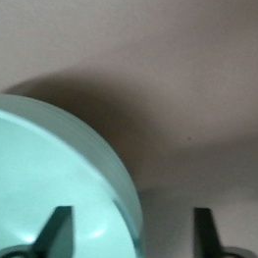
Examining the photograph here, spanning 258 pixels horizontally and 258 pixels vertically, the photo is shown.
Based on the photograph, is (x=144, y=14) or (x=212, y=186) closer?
(x=144, y=14)

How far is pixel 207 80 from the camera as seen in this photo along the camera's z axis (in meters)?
0.17

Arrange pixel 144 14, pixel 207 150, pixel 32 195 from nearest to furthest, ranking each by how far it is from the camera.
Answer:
pixel 144 14, pixel 207 150, pixel 32 195

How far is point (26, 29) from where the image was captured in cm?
18.6

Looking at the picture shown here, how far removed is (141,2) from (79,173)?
3.69 inches

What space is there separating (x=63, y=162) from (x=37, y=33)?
0.07 m

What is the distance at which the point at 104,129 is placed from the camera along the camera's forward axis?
199 millimetres

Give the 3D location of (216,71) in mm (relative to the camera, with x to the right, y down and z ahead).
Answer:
(40, -26, 172)

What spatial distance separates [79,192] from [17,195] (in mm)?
36

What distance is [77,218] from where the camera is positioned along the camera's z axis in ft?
0.70

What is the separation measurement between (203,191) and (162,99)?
5.5cm

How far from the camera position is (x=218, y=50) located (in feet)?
0.55

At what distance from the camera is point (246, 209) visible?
198 mm

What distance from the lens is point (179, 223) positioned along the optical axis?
0.21 meters

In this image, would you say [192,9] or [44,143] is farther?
[44,143]

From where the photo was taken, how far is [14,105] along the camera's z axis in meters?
0.15

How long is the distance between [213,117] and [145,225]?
0.247ft

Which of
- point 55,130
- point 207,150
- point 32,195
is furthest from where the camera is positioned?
point 32,195

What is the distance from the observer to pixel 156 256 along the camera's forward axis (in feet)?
0.74

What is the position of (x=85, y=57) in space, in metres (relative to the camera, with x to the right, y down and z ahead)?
(-0.021, -0.035, 0.184)

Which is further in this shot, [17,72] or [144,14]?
[17,72]

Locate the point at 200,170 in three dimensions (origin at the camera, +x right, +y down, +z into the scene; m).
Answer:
(0.037, 0.021, 0.195)

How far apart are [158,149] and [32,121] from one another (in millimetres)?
74
